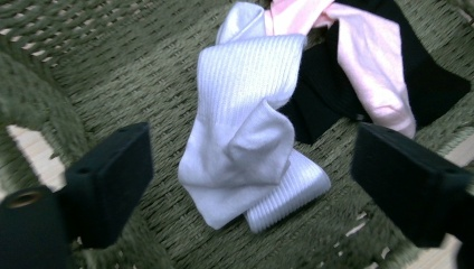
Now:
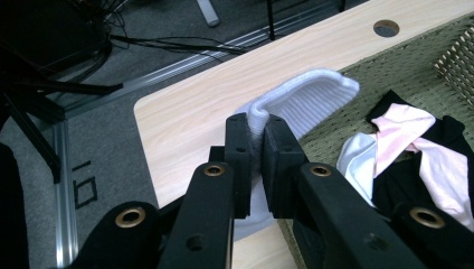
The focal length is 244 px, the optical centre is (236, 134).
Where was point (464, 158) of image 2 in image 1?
[395, 27]
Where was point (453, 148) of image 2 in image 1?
[380, 14]
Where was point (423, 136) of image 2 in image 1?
[337, 0]
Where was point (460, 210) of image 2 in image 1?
[397, 105]
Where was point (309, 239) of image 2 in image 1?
on the gripper
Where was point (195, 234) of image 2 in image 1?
on the gripper
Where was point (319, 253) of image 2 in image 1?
on the gripper
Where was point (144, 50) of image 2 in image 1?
out of view
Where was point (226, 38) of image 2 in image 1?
out of view
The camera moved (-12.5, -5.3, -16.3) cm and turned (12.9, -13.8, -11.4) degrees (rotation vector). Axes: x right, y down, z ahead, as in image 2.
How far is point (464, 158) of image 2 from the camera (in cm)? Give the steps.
Match in image 1: (395, 27)
Lens distortion: small
With the camera's turn undone = (395, 27) rotated by (-12.9, 13.8, 11.4) degrees = (498, 115)
Parallax in y = 115 - 158 = -43 px
Pixels from centre = 115 - 134 = -19 px
Depth = (focal length * move down - pixels from centre * move ahead) / parallax = (244 * (-5.3) - (-19) * (-16.3)) / (-43) = (-1293.2 - 309.7) / (-43) = -1602.9 / (-43) = 37.3 cm
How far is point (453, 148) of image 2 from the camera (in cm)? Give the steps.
Match in image 1: (380, 14)
Lens distortion: small
With the camera's turn undone = (380, 14) rotated by (-12.9, 13.8, 11.4) degrees = (478, 99)
Parallax in y = 99 - 148 = -49 px
Pixels from centre = 99 - 134 = -35 px
Depth = (focal length * move down - pixels from centre * move ahead) / parallax = (244 * (-5.3) - (-35) * (-16.3)) / (-49) = (-1293.2 - 570.5) / (-49) = -1863.7 / (-49) = 38.0 cm
